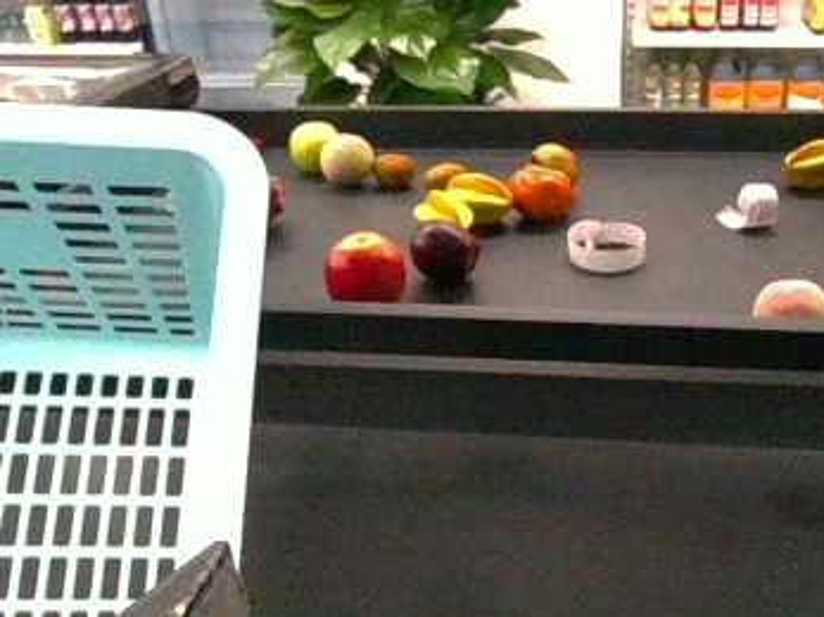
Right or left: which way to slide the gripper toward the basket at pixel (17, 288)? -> Left.
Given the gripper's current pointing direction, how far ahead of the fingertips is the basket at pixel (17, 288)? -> 30.8 cm.
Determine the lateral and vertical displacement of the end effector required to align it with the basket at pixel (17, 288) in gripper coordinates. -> 24.4 cm to the left / 11.9 cm down.
